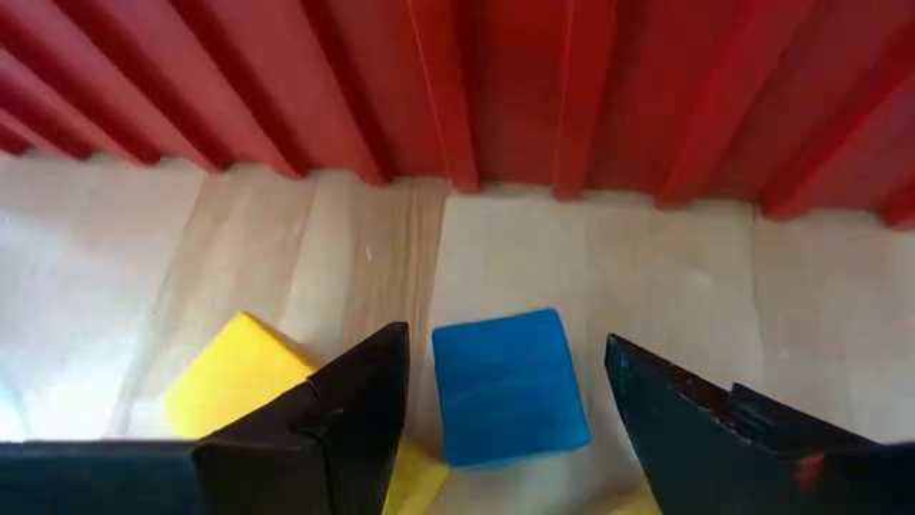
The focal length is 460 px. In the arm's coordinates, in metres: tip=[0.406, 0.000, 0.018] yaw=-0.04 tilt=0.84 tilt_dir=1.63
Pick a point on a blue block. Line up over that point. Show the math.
Blue block: pixel (509, 388)
Going straight down, the gripper lands at: (504, 342)
Gap right in the picture ≈ 0.000 m
Gap up in the picture ≈ -0.011 m
Picture right, in the arm's axes = (cos(yaw), sin(yaw)) = (cos(-0.04), sin(-0.04)) = (0.999, -0.040)
Picture up, in the arm's axes = (-sin(yaw), cos(yaw)) = (0.040, 0.999)
Move = gap right × picture right + gap up × picture up = 0.000 × (0.999, -0.040) + (-0.011) × (0.040, 0.999) = (0.000, -0.011) m
Goal = tip + move = (0.406, 0.000) + (0.000, -0.011) = (0.406, -0.011) m
Length of the move = √(0.000² + (-0.011)²) = 0.011 m
Already lined up (within 0.02 m)? 0.011 < 0.02, so yes
